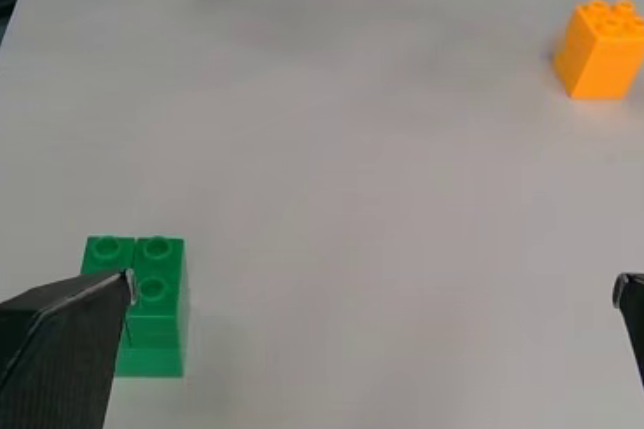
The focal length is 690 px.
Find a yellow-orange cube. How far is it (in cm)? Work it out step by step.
Location: (599, 58)
Edges: (578, 98), (627, 0)
Size in pixels = √((627 - 578)² + (98 - 0)²) = 110 px
Actual size ≈ 5.2 cm
Depth = focal length × actual size / size in pixels = 690 × 5.2 / 110 = 32.6 cm
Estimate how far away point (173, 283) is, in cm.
20.4
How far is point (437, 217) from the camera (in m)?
0.284
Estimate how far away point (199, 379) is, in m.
0.229
